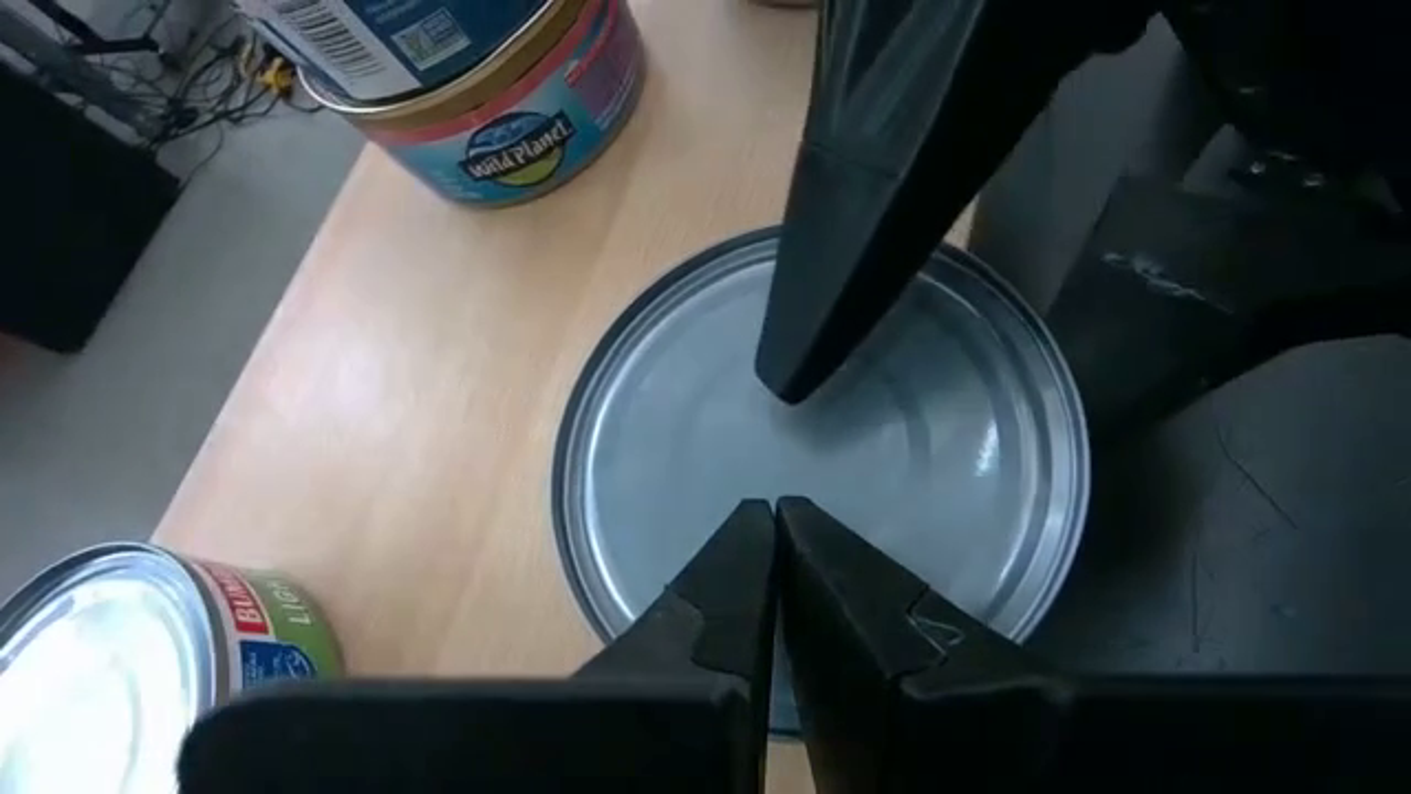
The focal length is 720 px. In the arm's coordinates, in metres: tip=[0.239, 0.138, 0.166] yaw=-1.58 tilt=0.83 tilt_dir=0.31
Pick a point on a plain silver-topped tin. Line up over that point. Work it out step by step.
Plain silver-topped tin: at (933, 444)
Spot straight below the gripper: (820, 569)
Gap right in the picture ≈ 0.024 m
Gap up in the picture ≈ 0.014 m
Picture right, in the arm's axes = (cos(yaw), sin(yaw)) = (cos(-1.58), sin(-1.58)) = (-0.009, -1.000)
Picture up, in the arm's axes = (-sin(yaw), cos(yaw)) = (1.000, -0.009)
Move = gap right × picture right + gap up × picture up = 0.024 × (-0.009, -1.000) + 0.014 × (1.000, -0.009) = (0.014, -0.024) m
New position = tip + move = (0.239, 0.138) + (0.014, -0.024) = (0.253, 0.114) m
Distance to move = √(0.014² + (-0.024)²) = 0.028 m
Lined up already (within 0.02 m)? 0.028 ≥ 0.02, so no
